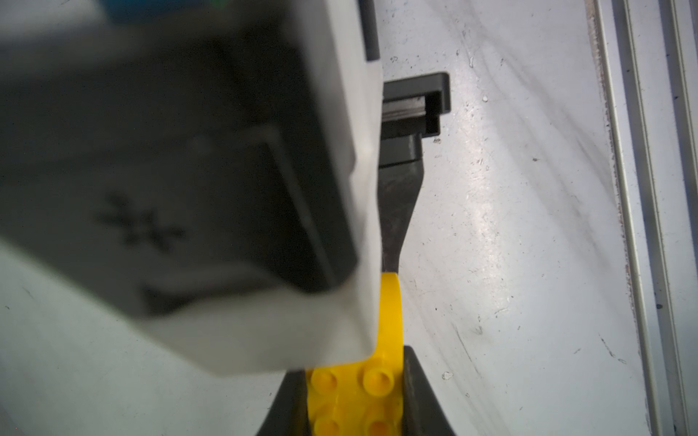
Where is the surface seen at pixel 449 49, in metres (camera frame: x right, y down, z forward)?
(0.060, -0.109, 0.168)

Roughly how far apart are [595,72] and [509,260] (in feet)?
0.434

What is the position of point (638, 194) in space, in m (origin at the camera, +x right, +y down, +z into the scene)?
(0.191, -0.016, 0.169)

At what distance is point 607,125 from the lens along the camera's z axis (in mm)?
167

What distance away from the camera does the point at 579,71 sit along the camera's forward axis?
16.6 centimetres

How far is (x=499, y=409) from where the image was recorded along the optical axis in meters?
0.176

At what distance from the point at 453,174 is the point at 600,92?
0.365 feet

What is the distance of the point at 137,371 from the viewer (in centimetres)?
18.2

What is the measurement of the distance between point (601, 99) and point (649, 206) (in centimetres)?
7.7

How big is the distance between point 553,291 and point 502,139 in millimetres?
106

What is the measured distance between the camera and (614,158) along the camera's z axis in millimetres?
168

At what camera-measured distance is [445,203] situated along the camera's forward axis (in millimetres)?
172

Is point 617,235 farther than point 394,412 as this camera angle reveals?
Yes

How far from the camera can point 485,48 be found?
0.549 feet

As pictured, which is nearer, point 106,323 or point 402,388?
point 402,388

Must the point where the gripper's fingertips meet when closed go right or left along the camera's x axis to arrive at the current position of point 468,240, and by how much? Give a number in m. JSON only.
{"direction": "right", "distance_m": 0.075}

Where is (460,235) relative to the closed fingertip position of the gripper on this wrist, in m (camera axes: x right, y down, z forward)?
(0.069, -0.040, 0.077)

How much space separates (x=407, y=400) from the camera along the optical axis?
6.6 cm

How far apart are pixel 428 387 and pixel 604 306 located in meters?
0.185

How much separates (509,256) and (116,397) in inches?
11.98

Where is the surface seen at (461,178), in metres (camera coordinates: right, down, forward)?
(0.069, -0.026, 0.171)

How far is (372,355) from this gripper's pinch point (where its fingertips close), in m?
0.025

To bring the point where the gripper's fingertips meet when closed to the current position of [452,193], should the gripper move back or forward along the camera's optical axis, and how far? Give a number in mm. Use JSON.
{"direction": "forward", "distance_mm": 76}

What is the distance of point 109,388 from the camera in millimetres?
183

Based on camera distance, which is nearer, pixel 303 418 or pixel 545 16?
pixel 303 418
